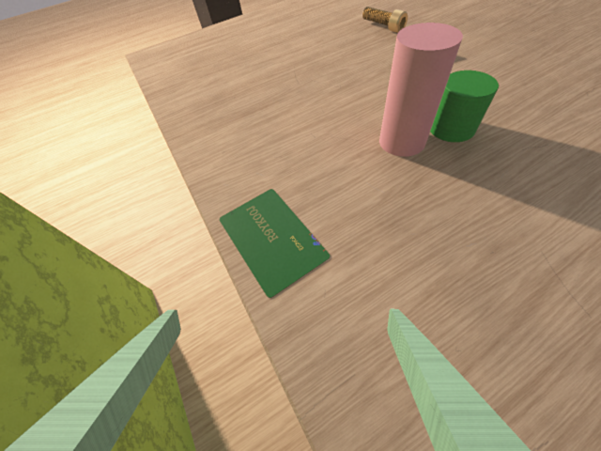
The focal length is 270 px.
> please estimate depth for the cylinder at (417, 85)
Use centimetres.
19.2 centimetres
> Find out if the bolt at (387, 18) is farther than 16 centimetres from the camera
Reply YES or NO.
YES
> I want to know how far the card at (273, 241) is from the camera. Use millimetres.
208 millimetres
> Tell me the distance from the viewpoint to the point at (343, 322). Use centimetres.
17.0 centimetres
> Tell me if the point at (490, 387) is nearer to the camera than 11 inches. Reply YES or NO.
YES
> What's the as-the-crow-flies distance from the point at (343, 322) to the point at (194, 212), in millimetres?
1015 millimetres
